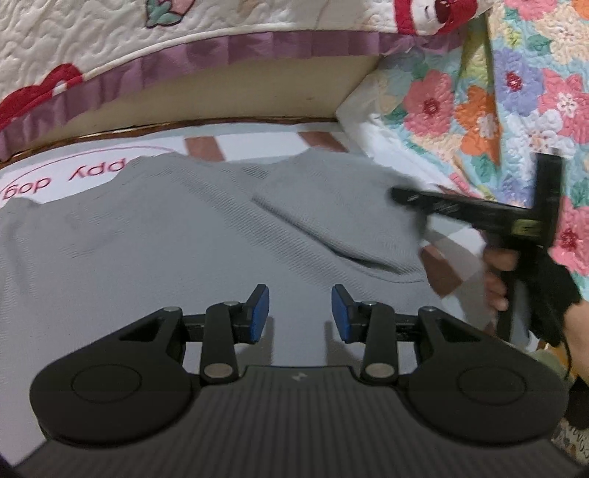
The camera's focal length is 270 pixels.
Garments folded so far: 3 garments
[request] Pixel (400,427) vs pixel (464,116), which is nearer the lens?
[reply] Out of pixel (400,427) and pixel (464,116), closest to the camera is pixel (400,427).
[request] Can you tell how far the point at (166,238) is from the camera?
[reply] The distance from the camera to the point at (166,238) comes out to 22.5cm.
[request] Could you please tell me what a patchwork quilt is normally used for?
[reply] A patchwork quilt is normally used as a warm, decorative cover for a bed.
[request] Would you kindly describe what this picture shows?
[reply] A wrist-camera view shows a black two-fingered gripper in front of a grey cloth spread over a patterned surface, with another black gripper device held by a hand on the right and colourful floral fabric behind it.
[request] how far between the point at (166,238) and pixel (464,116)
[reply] The estimated distance from pixel (464,116) to the point at (166,238) is 64.0cm.
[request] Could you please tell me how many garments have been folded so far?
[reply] So far, 3 garments have been folded.
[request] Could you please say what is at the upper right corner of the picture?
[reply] It is a fabric with a colourful flower pattern.
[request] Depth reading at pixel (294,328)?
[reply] From the lens, pixel (294,328) is about 20.6cm away.
